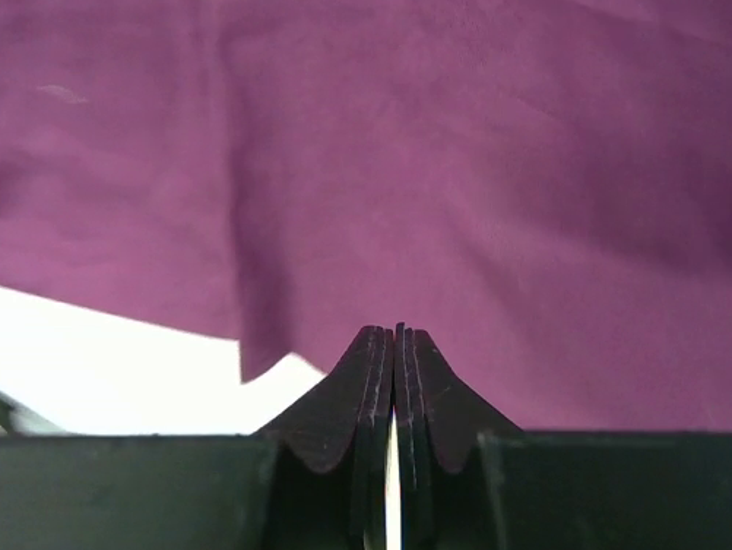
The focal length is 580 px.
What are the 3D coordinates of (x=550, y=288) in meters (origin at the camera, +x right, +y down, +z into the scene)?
(0.059, 0.004, 0.182)

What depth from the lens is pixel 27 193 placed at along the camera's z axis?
278mm

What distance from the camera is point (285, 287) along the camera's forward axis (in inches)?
9.17

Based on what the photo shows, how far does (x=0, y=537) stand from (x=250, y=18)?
7.11 inches

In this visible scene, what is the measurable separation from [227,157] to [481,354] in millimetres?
118

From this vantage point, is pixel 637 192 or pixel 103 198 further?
pixel 103 198

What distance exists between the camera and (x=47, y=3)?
0.712 feet

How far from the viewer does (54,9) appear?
217 millimetres

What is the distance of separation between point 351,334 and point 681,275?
0.121m

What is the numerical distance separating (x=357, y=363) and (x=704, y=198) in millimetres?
106

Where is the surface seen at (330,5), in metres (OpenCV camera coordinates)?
(-0.010, -0.080, 0.169)

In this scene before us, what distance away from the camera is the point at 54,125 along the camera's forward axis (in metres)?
0.247

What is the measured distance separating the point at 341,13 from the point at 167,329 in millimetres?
177

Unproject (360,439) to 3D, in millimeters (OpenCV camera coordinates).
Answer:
(-1, 22, 78)

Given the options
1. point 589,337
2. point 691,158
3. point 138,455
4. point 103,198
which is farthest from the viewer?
point 103,198

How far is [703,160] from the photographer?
14.4 centimetres

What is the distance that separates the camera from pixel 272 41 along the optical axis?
183mm

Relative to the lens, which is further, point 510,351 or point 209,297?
point 209,297

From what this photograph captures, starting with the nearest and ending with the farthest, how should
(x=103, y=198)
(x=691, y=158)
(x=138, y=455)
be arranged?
(x=138, y=455)
(x=691, y=158)
(x=103, y=198)

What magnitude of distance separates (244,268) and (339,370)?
0.139 metres

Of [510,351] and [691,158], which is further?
[510,351]

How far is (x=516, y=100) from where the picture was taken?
0.519ft

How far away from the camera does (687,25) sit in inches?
5.20
